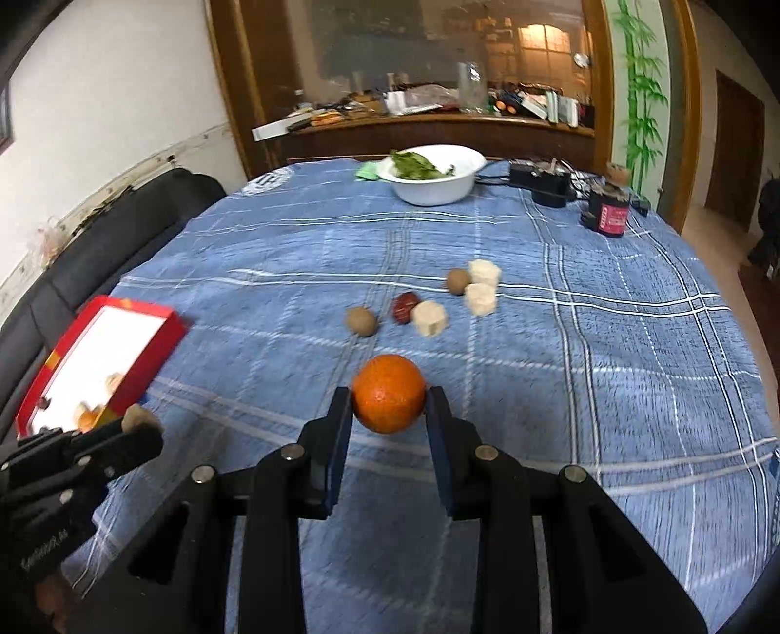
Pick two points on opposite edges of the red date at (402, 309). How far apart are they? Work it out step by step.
Physical size ≈ 2.8 cm
Edges: (395, 322), (412, 291)
Size in pixels = sqrt((412 - 395)^2 + (322 - 291)^2) = 35 px
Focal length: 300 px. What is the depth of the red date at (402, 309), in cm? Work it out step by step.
Distance = focal length * physical size / size in pixels = 300 * 2.8 / 35 = 24.0 cm
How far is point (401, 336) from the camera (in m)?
0.22
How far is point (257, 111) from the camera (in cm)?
94.1
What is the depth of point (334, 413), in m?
0.10
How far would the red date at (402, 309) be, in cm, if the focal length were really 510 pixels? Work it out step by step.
Distance = focal length * physical size / size in pixels = 510 * 2.8 / 35 = 40.8 cm
